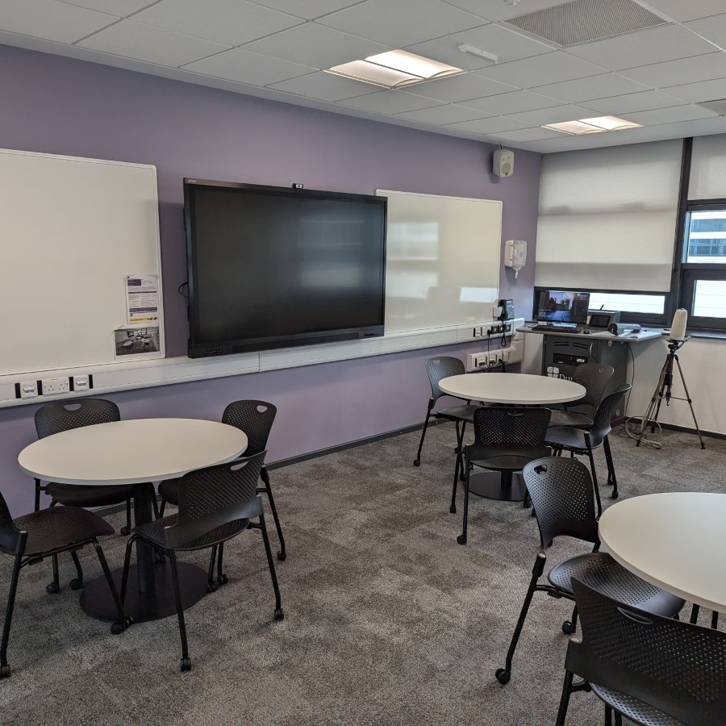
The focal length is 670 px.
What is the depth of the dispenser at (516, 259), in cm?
691.8
